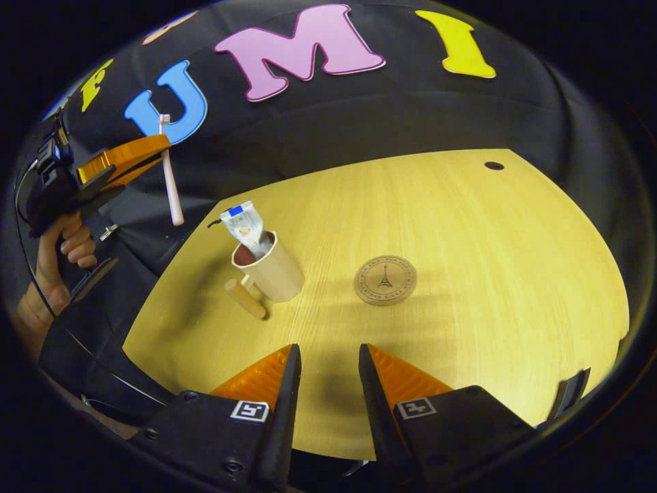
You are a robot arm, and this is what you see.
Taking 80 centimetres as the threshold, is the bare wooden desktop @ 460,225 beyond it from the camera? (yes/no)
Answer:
No.
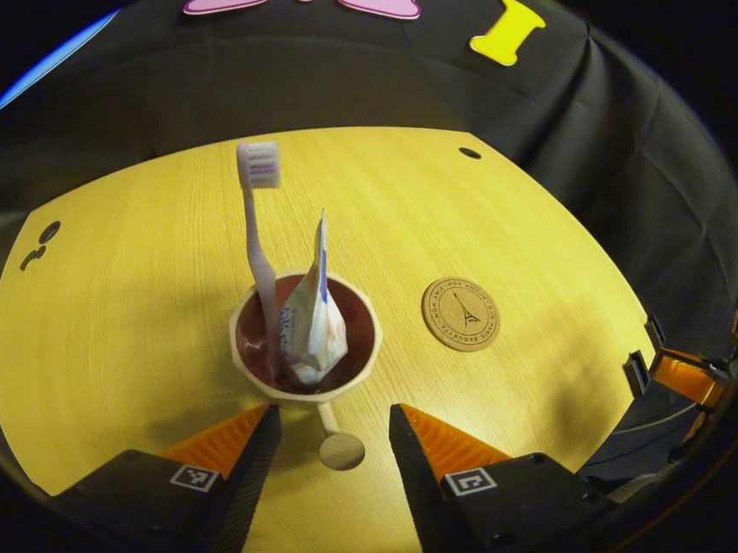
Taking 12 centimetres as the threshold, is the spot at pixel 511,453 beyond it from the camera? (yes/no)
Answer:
Yes.
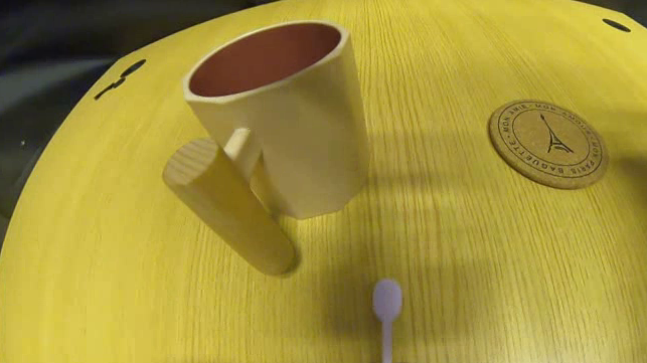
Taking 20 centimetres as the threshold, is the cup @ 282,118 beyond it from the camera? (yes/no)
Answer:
No.
